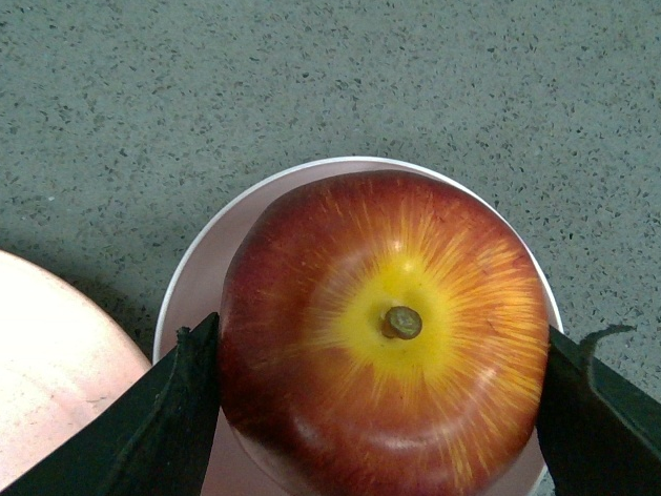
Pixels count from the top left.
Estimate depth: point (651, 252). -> That's 0.185 m.
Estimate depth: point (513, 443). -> That's 0.077 m.
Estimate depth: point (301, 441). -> That's 0.073 m.
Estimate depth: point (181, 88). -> That's 0.189 m.
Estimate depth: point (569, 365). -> That's 0.081 m.
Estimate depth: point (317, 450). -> That's 0.073 m.
